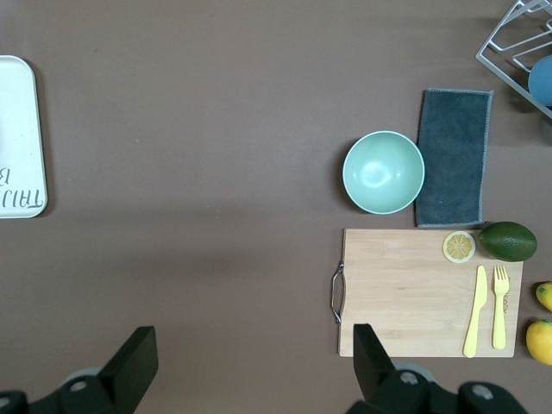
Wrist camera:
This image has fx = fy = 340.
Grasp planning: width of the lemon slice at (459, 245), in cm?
Approximately 5.8cm.
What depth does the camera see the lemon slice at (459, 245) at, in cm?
Approximately 58.9cm.
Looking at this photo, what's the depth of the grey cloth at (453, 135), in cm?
Approximately 57.9cm.
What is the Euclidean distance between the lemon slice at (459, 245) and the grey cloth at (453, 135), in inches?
Approximately 7.6in.
